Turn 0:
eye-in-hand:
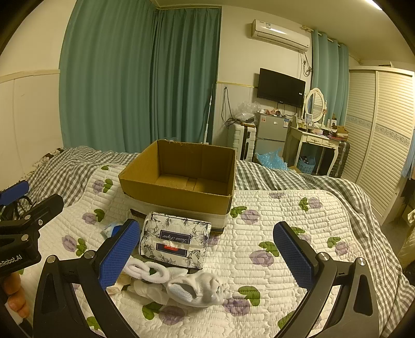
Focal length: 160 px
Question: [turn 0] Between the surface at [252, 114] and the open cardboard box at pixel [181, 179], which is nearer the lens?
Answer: the open cardboard box at pixel [181, 179]

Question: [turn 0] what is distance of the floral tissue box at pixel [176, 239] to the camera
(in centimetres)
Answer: 24.2 cm

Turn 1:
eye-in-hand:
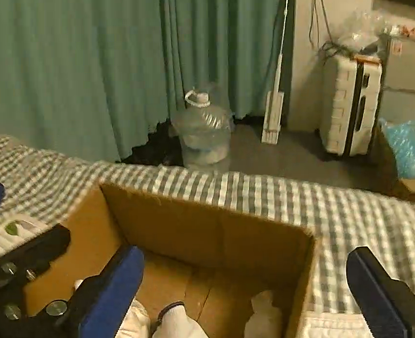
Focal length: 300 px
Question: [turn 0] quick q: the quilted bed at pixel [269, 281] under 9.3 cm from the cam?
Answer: no

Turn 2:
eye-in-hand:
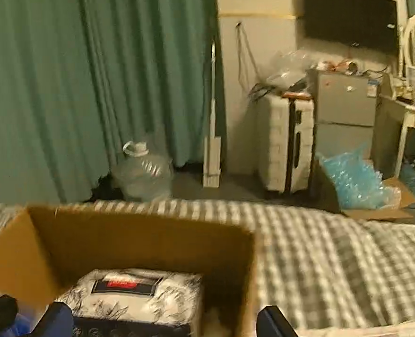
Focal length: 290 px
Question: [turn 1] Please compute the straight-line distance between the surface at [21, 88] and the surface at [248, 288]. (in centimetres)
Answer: 108.2 cm

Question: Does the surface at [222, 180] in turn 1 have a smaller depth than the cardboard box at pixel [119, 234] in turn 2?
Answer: no

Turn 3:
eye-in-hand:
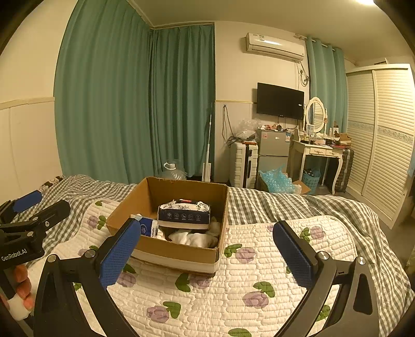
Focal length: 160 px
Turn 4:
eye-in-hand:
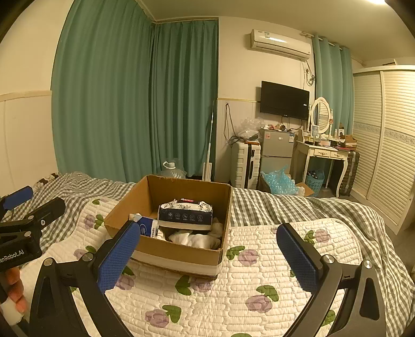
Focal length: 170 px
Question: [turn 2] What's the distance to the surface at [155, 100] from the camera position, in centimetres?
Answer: 204.7 cm

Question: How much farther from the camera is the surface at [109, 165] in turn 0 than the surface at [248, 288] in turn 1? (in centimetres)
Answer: 13.9 cm

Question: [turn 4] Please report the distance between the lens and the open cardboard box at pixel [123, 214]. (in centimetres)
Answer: 30.7 cm

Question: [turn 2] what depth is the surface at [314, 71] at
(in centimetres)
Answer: 153.9 cm

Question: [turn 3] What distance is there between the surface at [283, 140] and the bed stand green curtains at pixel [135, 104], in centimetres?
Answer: 180.7 cm

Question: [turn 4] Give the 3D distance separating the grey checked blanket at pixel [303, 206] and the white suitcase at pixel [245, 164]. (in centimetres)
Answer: 135.1 cm

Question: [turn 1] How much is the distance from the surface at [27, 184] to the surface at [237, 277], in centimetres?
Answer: 43.1 cm

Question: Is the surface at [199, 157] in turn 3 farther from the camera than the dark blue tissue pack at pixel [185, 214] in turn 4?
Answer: yes

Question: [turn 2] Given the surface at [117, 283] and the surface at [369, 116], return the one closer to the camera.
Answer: the surface at [117, 283]

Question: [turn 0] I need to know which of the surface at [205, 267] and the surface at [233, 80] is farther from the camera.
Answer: the surface at [233, 80]

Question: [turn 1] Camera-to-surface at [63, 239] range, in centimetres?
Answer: 14.8 cm

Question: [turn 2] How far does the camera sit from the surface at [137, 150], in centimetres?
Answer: 147.4 cm

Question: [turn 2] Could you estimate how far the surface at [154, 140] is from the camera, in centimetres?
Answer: 212.9 cm

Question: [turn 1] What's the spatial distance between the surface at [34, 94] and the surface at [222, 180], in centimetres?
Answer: 94.9 cm

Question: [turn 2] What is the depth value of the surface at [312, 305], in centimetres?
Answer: 26.2 cm

